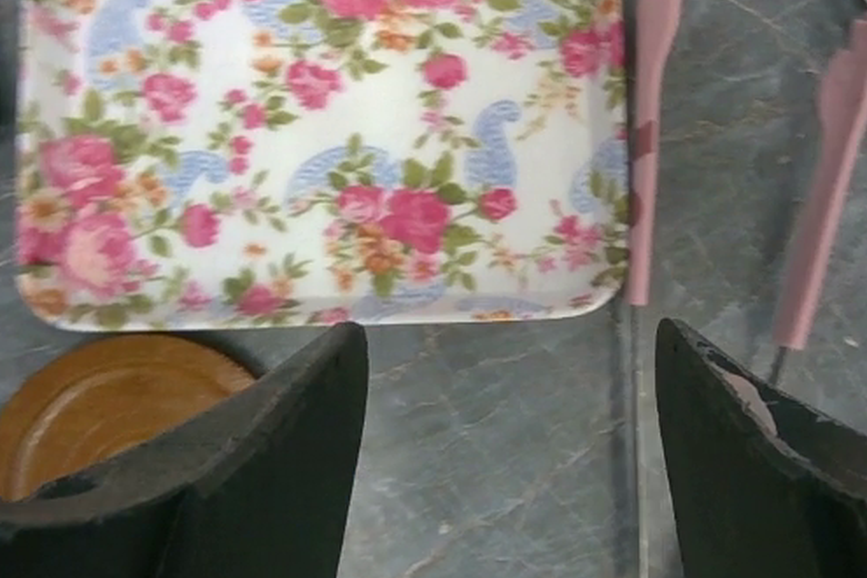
(1) Along the direction of approach, how far does the brown saucer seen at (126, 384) lie ahead of the tips in mm? Format: JSON
Solution: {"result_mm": 48}
(2) Please say if the brown saucer is on the left or right of the tool. Format: JSON
Solution: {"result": "left"}
